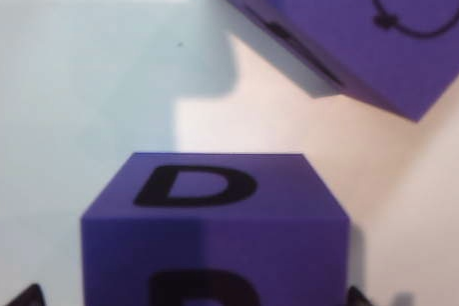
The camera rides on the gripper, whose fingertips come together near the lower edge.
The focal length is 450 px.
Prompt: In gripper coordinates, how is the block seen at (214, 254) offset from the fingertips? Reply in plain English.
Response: Estimate: 0.5 centimetres to the right, 1.6 centimetres up and 0.2 centimetres back.

